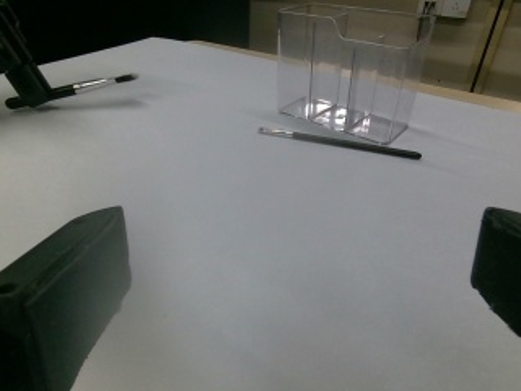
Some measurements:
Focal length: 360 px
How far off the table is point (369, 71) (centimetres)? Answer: 6.3 centimeters
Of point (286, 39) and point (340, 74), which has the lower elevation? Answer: point (340, 74)
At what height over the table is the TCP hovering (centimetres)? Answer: 8.3 centimeters
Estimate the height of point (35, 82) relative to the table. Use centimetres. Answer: 3.5 centimeters
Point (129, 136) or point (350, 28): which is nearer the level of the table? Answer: point (129, 136)
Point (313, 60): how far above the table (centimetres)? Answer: 6.2 centimeters
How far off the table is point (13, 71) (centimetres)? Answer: 4.9 centimeters
